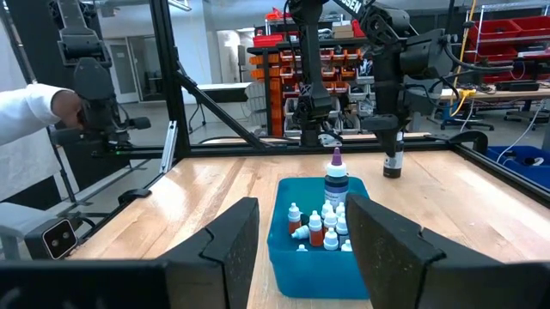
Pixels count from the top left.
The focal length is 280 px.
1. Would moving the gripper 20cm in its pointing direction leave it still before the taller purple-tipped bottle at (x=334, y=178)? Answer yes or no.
yes
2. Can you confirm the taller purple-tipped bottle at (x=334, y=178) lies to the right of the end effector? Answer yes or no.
yes
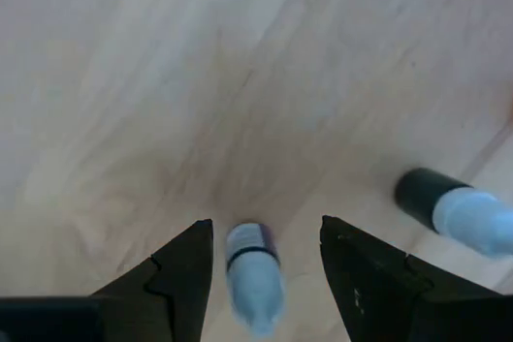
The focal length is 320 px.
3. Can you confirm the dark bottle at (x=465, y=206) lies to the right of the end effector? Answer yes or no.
yes
